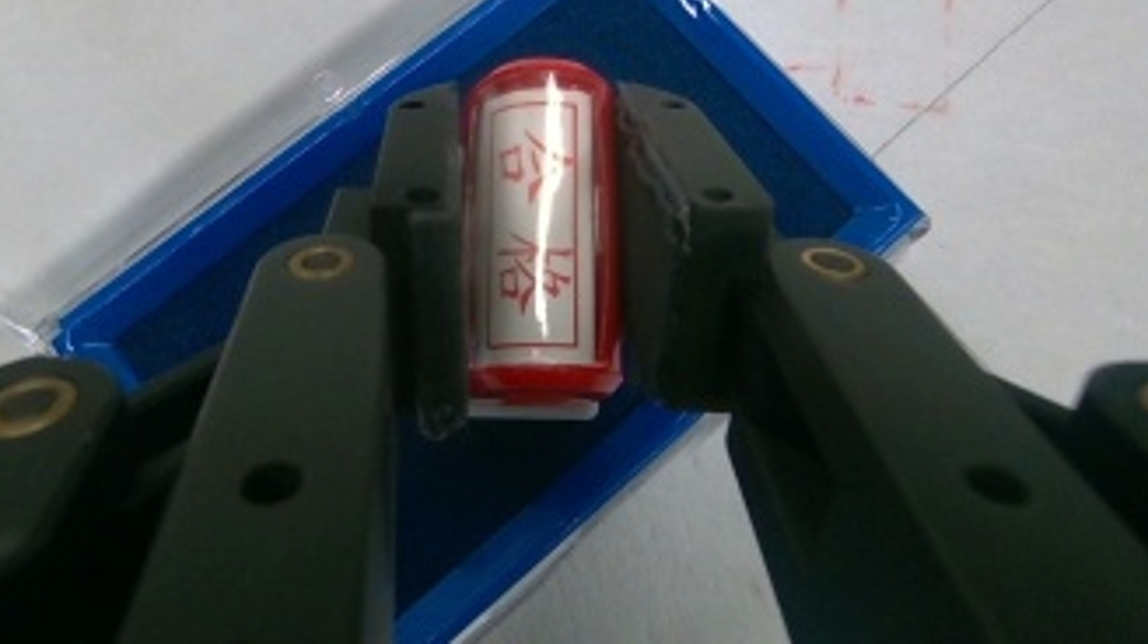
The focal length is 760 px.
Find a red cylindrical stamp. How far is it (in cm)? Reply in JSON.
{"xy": [540, 106], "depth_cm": 10.8}
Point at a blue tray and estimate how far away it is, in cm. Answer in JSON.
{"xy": [502, 488], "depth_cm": 12.5}
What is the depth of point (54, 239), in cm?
15.1
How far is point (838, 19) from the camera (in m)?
0.160
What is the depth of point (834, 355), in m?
0.066
